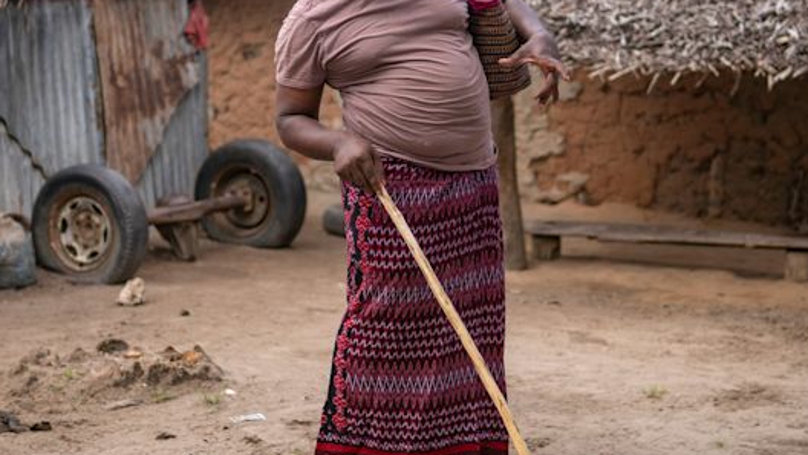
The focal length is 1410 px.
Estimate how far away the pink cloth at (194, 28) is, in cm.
1032.8
